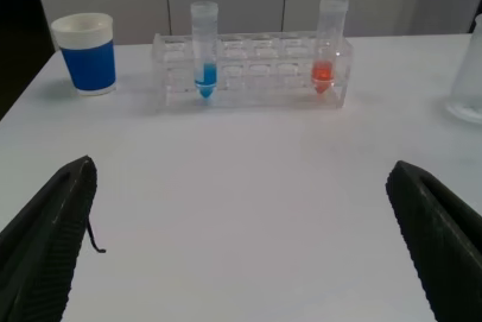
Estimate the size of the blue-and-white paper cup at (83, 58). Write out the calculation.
Actual size: about 10.7 cm
Endpoints: (81, 13), (86, 94)
Size in the image = sqrt((86 - 81)^2 + (94 - 13)^2) = 81 px
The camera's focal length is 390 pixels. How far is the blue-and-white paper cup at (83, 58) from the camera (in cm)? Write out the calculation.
Depth = focal length * actual size / size in the image = 390 * 10.7 / 81 = 51.5 cm
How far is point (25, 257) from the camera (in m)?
0.079
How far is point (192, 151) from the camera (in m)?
0.420
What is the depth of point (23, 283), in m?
0.074
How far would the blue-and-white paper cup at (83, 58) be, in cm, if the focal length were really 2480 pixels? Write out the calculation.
Depth = focal length * actual size / size in the image = 2480 * 10.7 / 81 = 327.6 cm
